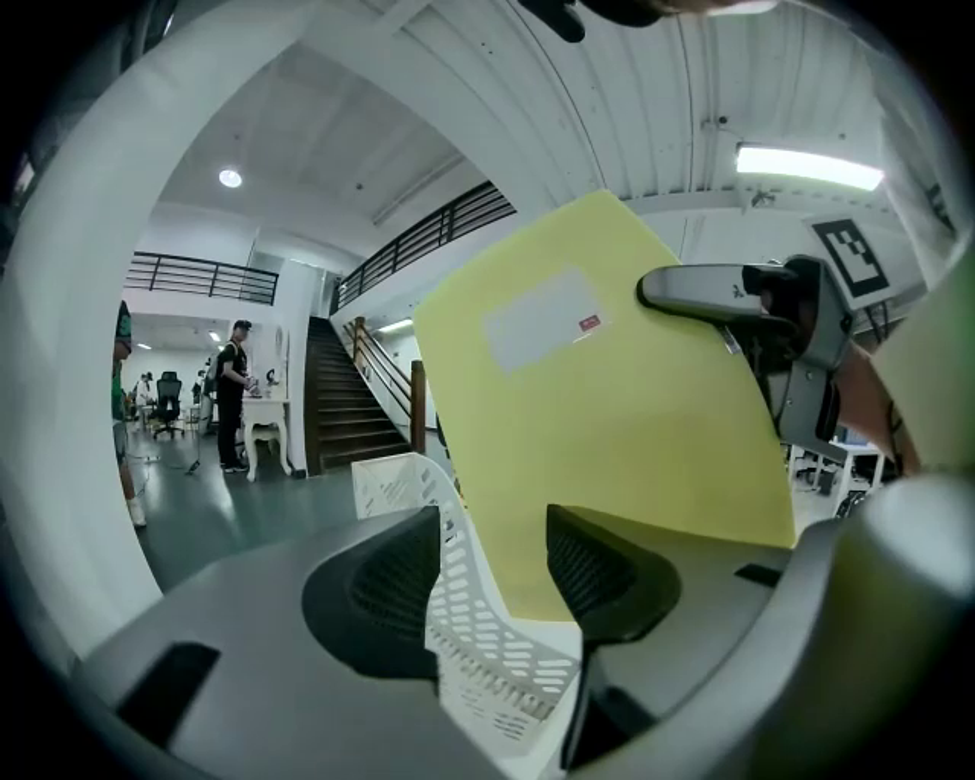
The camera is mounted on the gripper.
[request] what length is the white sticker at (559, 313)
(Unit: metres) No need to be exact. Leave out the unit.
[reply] 0.1
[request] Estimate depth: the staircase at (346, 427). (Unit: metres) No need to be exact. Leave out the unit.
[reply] 2.7
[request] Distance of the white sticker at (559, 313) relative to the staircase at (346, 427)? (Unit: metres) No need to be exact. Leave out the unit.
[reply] 3.2
